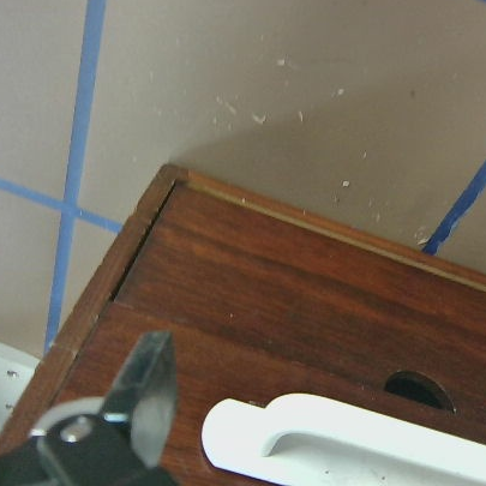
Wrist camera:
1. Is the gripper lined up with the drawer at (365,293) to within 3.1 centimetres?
Nope
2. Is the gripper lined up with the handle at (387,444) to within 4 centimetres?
Nope
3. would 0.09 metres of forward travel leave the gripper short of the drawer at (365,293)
Yep
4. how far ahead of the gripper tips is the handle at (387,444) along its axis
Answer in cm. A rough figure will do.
6 centimetres
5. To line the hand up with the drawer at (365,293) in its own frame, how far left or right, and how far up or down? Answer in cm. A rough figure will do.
2 centimetres right; 5 centimetres down
